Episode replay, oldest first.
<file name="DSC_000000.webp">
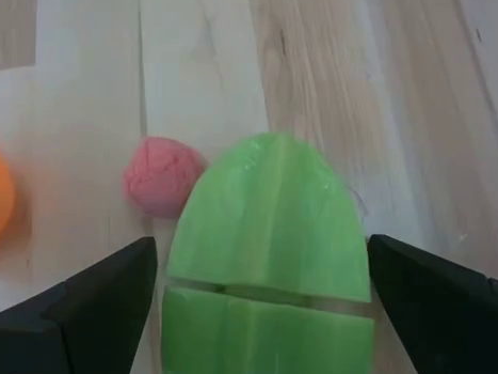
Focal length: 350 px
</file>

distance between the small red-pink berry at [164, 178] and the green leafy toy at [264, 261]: 4 cm
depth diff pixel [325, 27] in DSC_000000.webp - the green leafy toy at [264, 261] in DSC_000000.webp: 5 cm
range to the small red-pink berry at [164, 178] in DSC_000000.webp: 10 cm
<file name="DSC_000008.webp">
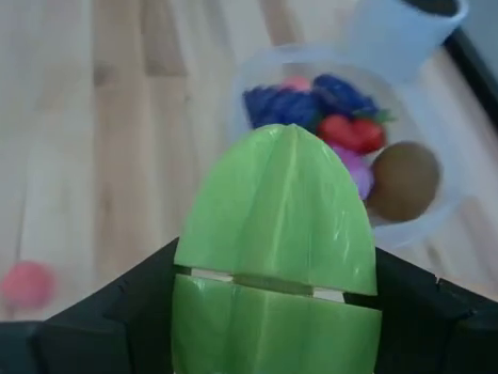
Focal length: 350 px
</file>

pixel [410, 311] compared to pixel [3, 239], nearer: pixel [410, 311]
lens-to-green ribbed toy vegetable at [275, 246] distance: 8 cm
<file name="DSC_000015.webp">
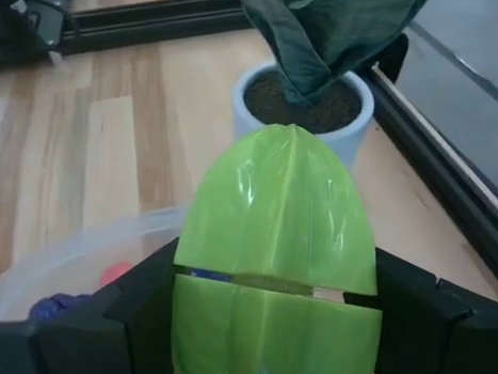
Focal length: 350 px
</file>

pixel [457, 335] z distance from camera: 6 cm
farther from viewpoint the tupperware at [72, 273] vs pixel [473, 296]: the tupperware at [72, 273]
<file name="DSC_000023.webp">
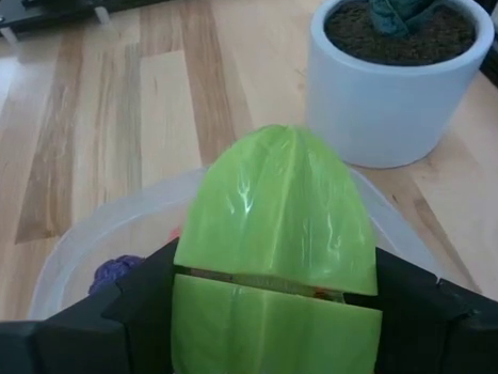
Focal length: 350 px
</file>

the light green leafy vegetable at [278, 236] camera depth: 8 cm
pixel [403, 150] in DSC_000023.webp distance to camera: 22 cm
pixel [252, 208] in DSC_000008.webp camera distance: 8 cm
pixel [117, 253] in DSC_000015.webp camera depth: 24 cm
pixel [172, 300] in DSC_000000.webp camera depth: 8 cm
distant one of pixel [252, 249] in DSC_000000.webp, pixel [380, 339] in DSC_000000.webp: pixel [380, 339] in DSC_000000.webp
